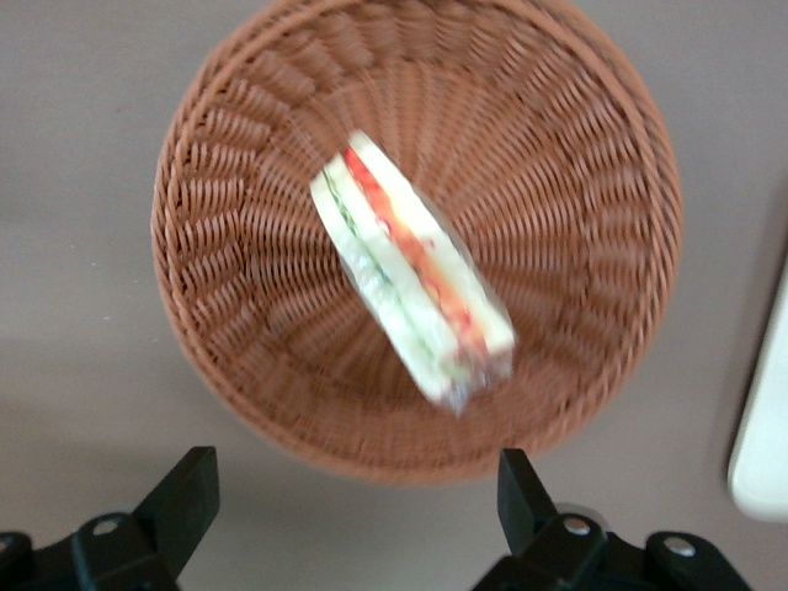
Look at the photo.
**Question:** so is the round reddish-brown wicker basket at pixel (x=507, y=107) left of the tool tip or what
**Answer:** nope

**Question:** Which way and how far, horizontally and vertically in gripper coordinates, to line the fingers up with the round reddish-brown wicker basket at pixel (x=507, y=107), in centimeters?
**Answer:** 7.8 centimeters right, 14.5 centimeters up

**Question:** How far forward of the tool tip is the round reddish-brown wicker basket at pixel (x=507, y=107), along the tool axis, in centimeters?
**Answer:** 14.3 centimeters

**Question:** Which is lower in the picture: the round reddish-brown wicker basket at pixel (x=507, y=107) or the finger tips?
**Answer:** the finger tips

